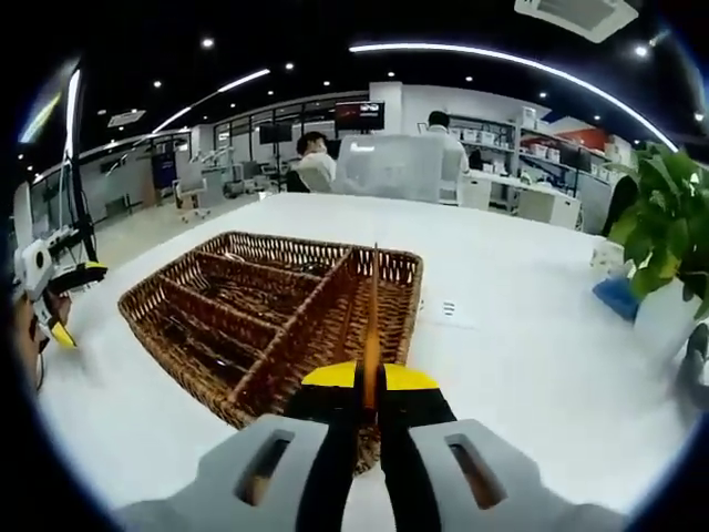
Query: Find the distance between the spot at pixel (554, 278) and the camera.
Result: 35.2 cm
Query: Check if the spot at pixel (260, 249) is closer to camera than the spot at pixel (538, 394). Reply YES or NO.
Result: NO
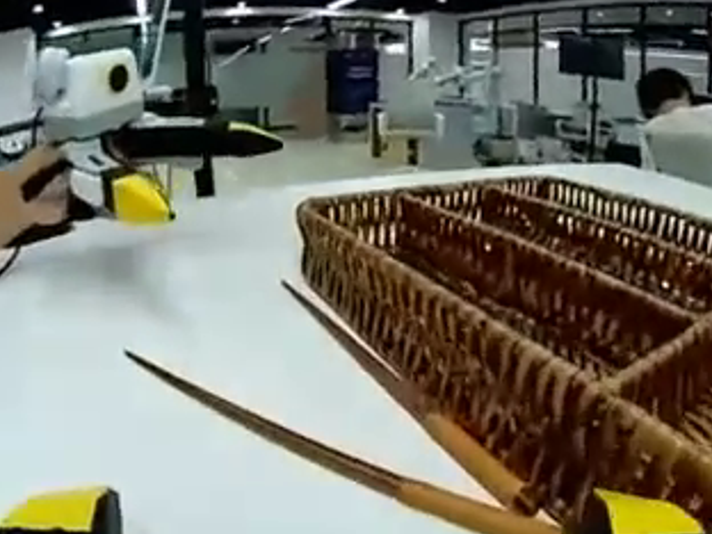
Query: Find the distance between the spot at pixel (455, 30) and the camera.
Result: 576.4 cm
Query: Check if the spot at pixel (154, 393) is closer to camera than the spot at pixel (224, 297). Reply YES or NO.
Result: YES
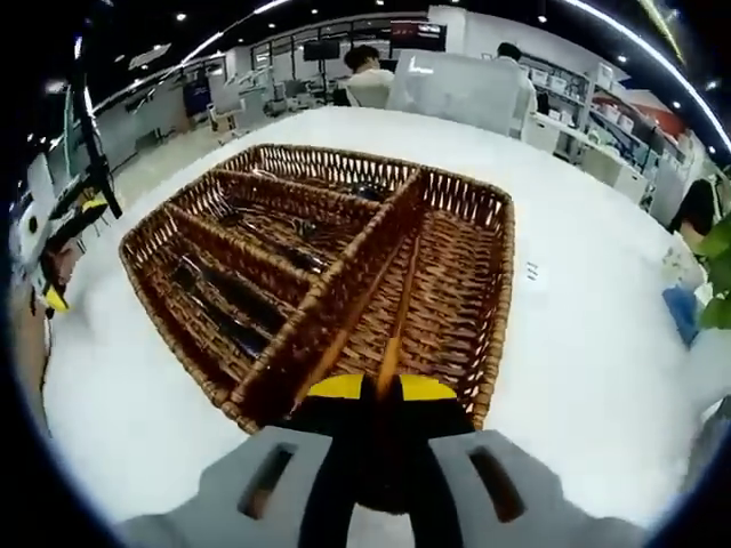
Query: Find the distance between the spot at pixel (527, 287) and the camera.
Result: 18.4 cm
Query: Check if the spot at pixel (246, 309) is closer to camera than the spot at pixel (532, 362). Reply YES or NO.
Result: NO
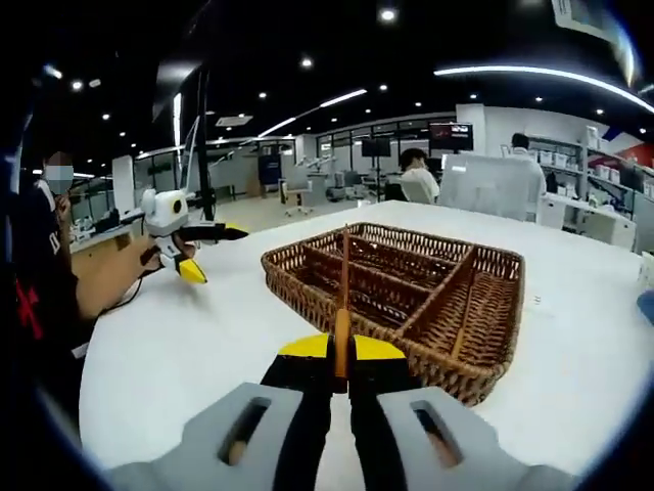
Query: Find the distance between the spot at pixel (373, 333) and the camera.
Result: 16.7 cm
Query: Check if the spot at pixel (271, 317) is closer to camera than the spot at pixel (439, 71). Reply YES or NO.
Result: YES
